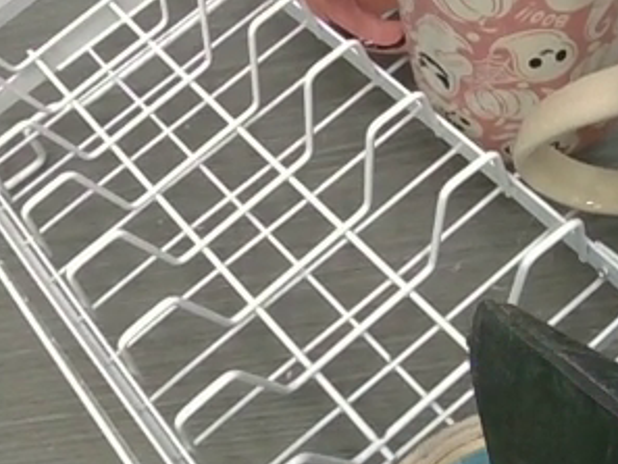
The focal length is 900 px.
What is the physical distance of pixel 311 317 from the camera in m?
0.395

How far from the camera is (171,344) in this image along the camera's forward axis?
0.413 metres

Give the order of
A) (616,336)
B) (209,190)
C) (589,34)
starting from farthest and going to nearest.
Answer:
(209,190) → (616,336) → (589,34)

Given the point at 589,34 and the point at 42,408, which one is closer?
the point at 589,34

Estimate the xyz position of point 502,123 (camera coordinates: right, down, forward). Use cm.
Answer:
(7.1, -4.1, 34.4)

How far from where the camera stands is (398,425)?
13.51 inches

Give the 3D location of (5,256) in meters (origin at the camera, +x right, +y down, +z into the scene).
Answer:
(-0.160, 0.013, 0.460)

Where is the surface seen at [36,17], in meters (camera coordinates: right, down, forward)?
(-0.170, -0.133, 0.543)

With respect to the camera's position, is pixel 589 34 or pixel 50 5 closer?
pixel 589 34

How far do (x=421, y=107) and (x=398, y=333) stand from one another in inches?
3.72

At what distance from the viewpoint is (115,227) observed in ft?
1.349

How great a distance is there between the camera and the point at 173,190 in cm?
44.2

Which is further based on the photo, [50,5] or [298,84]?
[50,5]

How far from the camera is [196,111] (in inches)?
17.81

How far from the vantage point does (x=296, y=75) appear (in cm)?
45.0

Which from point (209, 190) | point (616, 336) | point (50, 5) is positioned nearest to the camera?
point (616, 336)

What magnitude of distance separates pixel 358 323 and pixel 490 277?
5.7cm

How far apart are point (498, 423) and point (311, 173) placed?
293 millimetres

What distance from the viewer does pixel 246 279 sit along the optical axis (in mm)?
412

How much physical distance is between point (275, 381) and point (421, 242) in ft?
0.284

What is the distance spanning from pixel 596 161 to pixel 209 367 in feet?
0.632

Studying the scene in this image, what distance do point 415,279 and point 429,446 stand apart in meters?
0.172

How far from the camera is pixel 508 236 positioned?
0.384m
